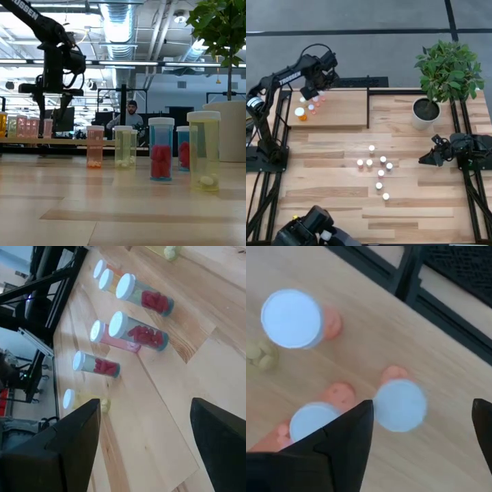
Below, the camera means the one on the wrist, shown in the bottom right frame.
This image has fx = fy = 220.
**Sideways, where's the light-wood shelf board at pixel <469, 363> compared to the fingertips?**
right 4.2 cm

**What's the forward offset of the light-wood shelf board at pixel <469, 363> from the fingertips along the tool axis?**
approximately 6.9 cm

